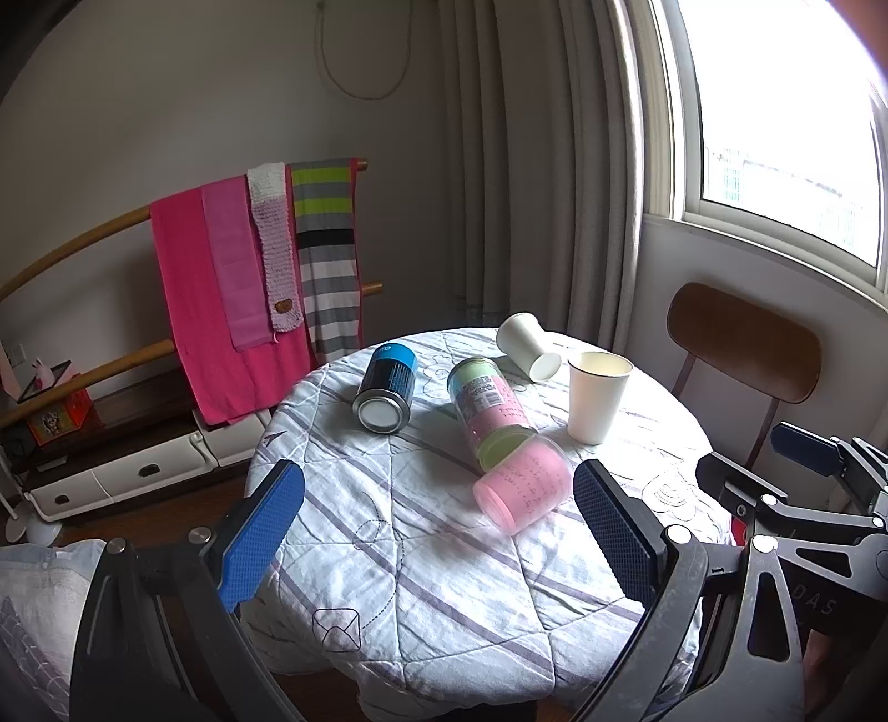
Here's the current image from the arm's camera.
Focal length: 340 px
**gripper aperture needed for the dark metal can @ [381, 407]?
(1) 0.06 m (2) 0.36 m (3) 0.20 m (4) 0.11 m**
1

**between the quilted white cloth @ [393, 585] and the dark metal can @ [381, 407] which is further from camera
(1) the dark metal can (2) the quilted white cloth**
1

